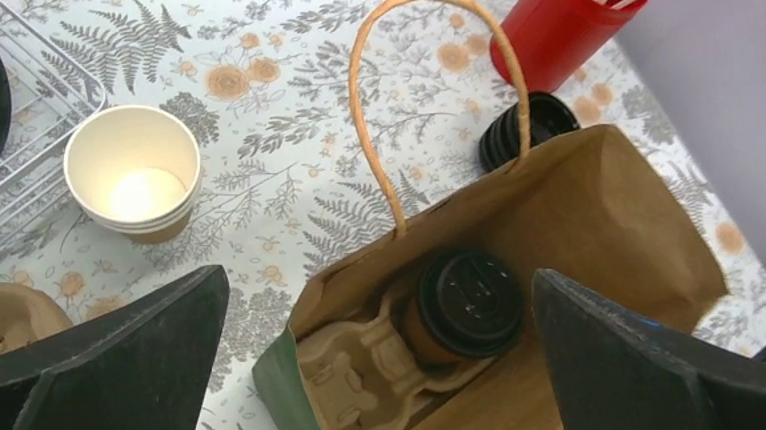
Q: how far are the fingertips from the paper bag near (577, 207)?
220 millimeters
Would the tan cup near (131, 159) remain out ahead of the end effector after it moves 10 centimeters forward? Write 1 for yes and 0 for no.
1
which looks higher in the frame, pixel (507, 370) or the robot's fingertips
the robot's fingertips
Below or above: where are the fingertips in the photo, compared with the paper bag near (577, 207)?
below
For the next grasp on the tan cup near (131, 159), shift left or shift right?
left
